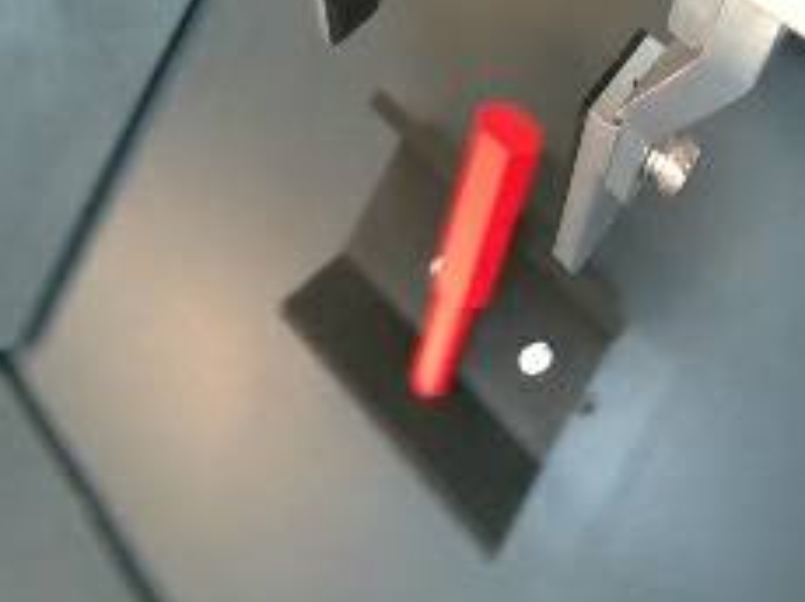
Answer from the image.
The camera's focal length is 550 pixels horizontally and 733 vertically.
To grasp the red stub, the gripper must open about 2cm.
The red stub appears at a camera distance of 17cm.
